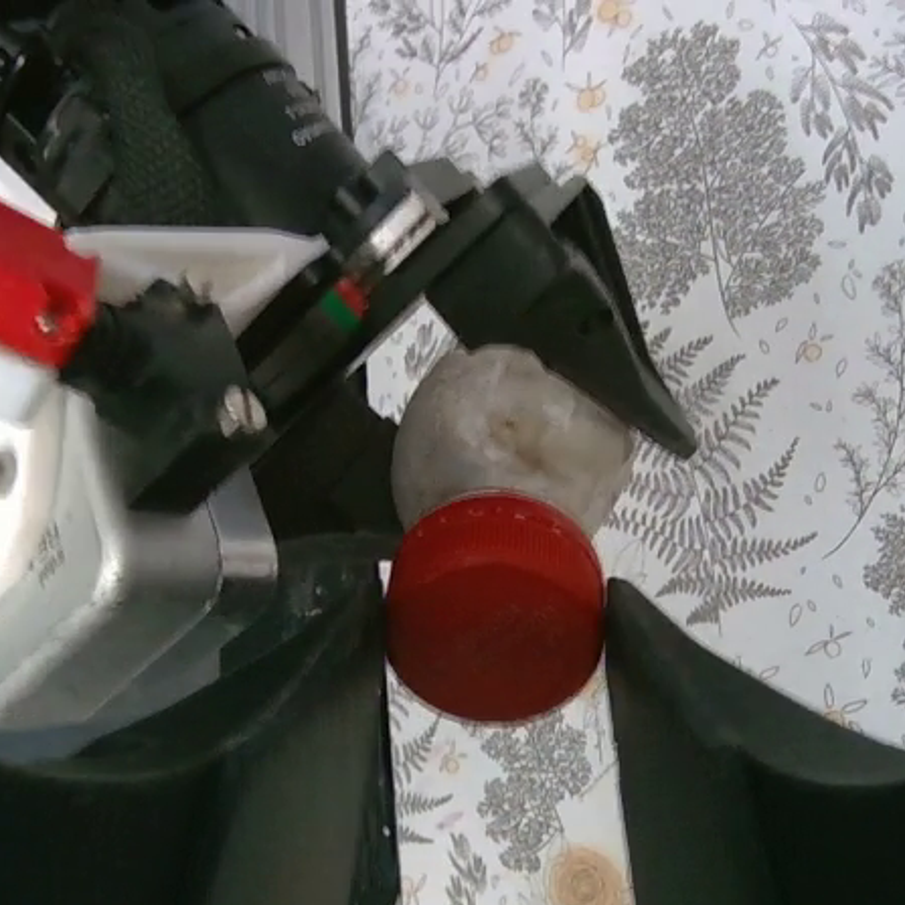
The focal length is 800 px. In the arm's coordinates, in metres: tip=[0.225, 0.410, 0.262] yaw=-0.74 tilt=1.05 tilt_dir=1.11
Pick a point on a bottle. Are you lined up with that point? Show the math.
Bottle: pixel (511, 466)
Where the gripper would land if it went straight down: (493, 596)
Error right in the image ≈ -0.007 m (measured in the arm's xy plane; from this camera angle, the point appears right of the landing spot)
Error up in the image ≈ 0.028 m
Image right, in the arm's axes = (cos(yaw), sin(yaw)) = (cos(-0.74), sin(-0.74)) = (0.738, -0.674)
Image up, in the arm's axes = (-sin(yaw), cos(yaw)) = (0.674, 0.738)
Move = error right · image right + error up · image up = -0.007 · (0.738, -0.674) + 0.028 · (0.674, 0.738) = (0.014, 0.025) m
Goal = tip + move = (0.225, 0.410) + (0.014, 0.025) = (0.239, 0.435) m
Length of the move = √(0.014² + 0.025²) = 0.029 m
Lined up (within 0.02 m)? 0.029 ≥ 0.02, so no
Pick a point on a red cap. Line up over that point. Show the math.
Red cap: pixel (497, 578)
Where the gripper would land if it went straight down: (493, 596)
Error right in the image ≈ 0.011 m
Error up in the image ≈ 0.003 m
Image right, in the arm's axes = (cos(yaw), sin(yaw)) = (cos(-0.74), sin(-0.74)) = (0.738, -0.674)
Image up, in the arm's axes = (-sin(yaw), cos(yaw)) = (0.674, 0.738)
Move = error right · image right + error up · image up = 0.011 · (0.738, -0.674) + 0.003 · (0.674, 0.738) = (0.010, -0.005) m
Goal = tip + move = (0.225, 0.410) + (0.010, -0.005) = (0.235, 0.405) m
Length of the move = √(0.010² + (-0.005)²) = 0.011 m
Lined up before the move (within 0.02 m)? 0.011 < 0.02, so yes
